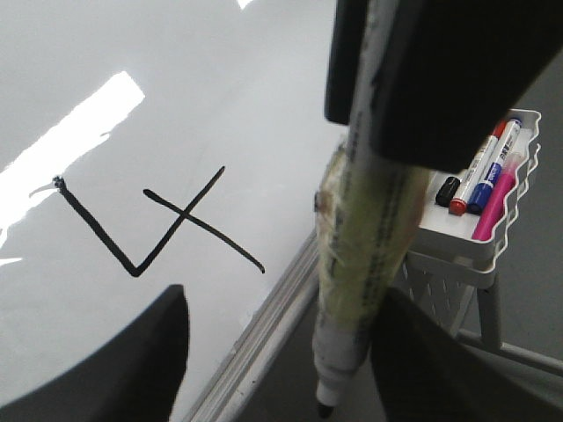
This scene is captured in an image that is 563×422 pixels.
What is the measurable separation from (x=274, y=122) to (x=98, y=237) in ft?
0.385

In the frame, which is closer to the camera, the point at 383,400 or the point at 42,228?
the point at 383,400

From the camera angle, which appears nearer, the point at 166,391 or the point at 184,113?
the point at 166,391

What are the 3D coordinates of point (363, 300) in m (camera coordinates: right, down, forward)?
(0.021, 0.027, 0.109)

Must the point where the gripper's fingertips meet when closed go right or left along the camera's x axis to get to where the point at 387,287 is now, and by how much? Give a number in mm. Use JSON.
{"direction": "right", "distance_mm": 27}

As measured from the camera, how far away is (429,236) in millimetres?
411

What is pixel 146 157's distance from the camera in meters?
0.223

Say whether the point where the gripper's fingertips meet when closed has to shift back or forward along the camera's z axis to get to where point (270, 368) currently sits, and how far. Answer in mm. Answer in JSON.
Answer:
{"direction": "forward", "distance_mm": 81}

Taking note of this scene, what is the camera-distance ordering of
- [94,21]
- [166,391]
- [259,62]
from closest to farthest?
[166,391] < [94,21] < [259,62]

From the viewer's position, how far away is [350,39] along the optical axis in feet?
0.316

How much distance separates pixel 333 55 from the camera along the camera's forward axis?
0.101m

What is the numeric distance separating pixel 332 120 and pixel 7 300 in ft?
0.512

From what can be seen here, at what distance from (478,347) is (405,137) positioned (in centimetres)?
103.9

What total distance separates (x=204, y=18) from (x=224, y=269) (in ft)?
0.524

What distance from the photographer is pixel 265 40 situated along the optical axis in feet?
0.929

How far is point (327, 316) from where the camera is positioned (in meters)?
0.115

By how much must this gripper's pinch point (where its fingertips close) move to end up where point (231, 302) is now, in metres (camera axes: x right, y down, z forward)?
(-0.024, 0.019, 0.092)

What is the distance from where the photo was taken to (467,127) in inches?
3.25

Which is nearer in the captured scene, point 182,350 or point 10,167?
point 182,350

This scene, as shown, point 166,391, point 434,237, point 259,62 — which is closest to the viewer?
point 166,391

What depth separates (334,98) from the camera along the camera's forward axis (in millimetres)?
105

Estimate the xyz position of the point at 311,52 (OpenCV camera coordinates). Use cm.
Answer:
(2.0, -9.5, 29.4)

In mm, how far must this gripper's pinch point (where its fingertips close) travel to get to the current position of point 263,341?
93

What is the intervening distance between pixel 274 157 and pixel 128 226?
88 mm

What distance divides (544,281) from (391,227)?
4.002 ft

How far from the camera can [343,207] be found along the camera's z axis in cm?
9.9

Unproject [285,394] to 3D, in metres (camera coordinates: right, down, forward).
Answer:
(0.002, 0.098, 0.214)
